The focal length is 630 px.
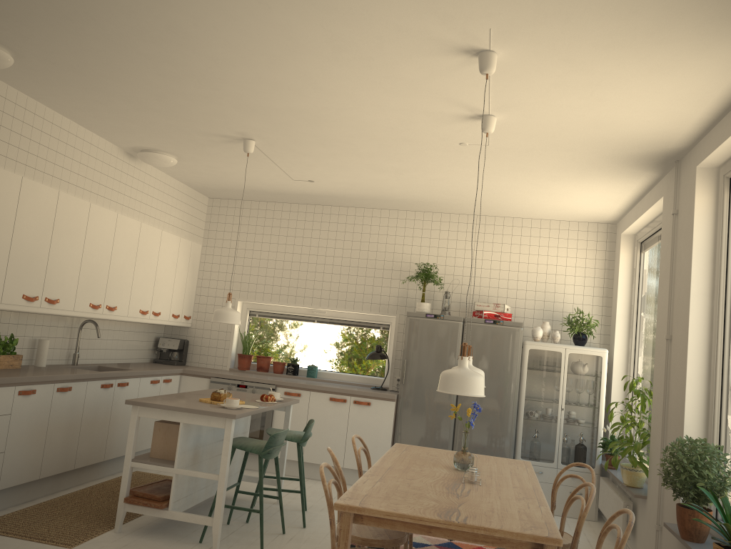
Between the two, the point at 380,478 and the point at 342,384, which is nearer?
the point at 380,478

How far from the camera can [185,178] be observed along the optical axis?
6.60 metres

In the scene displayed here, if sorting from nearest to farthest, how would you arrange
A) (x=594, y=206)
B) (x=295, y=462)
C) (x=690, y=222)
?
1. (x=690, y=222)
2. (x=594, y=206)
3. (x=295, y=462)

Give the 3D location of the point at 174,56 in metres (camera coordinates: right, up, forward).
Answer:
(-1.08, 1.21, 3.60)

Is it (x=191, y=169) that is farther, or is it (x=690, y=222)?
(x=191, y=169)

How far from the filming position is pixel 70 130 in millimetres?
5007

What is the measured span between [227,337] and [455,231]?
9.28 ft

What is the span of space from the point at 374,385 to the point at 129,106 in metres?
3.77

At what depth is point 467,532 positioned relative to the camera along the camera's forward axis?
8.46ft

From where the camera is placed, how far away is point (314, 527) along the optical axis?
4760 millimetres

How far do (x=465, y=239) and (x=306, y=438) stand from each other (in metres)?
3.00

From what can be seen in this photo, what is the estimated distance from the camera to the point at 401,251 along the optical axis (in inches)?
274

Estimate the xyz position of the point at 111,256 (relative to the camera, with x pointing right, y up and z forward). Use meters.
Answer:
(-2.27, 0.12, 5.67)

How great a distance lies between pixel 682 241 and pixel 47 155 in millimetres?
4600

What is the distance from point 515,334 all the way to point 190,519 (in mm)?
3427

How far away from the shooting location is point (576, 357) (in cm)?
605

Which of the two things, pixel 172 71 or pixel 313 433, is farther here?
pixel 313 433

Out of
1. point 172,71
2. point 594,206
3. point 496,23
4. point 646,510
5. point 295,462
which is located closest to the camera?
point 496,23

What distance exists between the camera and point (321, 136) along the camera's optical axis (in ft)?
15.5

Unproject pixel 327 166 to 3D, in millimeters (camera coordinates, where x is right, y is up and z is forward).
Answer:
(-335, 907, 5549)

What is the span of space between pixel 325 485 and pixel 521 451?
369 cm

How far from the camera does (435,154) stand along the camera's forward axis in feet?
16.0

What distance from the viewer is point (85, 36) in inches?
136
